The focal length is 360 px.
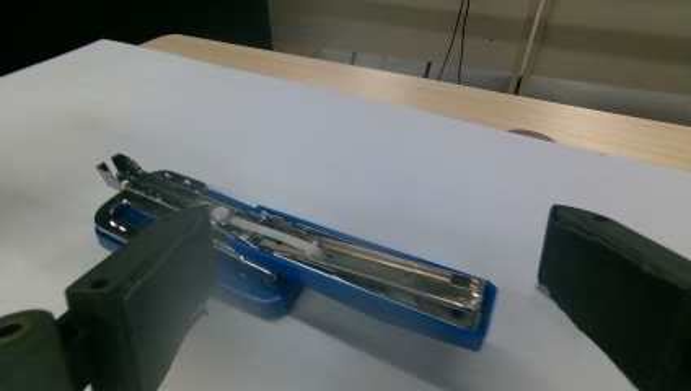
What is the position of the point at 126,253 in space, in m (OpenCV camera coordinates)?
(-0.042, 0.011, 0.068)

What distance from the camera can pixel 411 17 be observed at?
1.284m

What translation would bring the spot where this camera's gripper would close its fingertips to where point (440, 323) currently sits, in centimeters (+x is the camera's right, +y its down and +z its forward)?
(2.5, 3.8, 1.1)

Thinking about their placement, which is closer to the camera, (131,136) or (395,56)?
(131,136)

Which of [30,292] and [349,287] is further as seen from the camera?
[30,292]

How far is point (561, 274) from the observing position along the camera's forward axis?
0.082 meters

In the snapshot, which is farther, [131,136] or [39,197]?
[131,136]

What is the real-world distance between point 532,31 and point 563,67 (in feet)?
0.535

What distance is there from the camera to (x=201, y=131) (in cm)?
29.2

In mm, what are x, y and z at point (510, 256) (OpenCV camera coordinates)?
(85, 32, 181)

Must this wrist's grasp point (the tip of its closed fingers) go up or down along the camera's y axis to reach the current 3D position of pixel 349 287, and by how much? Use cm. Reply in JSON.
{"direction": "down", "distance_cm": 3.0}

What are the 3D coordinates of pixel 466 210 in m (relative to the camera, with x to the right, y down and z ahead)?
(0.071, 0.009, 0.207)

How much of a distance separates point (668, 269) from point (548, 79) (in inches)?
54.68

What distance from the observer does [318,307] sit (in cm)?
16.8

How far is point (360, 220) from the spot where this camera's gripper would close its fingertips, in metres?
0.095

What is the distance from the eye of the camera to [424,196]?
0.716 feet

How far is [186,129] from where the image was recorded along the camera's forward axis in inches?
11.61

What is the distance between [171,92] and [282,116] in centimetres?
13.4

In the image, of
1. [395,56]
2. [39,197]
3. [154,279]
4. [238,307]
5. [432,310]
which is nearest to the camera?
[154,279]

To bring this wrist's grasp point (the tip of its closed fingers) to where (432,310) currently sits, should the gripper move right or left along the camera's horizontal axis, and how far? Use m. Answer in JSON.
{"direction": "right", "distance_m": 0.022}

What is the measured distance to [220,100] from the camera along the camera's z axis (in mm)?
330

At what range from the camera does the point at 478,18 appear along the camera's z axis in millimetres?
1196

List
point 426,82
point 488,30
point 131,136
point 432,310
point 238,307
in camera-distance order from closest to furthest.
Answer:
point 432,310 < point 238,307 < point 131,136 < point 426,82 < point 488,30

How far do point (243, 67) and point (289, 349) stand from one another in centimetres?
37.5

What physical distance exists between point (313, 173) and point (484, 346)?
0.146 meters

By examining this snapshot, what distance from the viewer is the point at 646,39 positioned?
40.75 inches

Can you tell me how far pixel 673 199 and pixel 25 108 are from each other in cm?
53.3
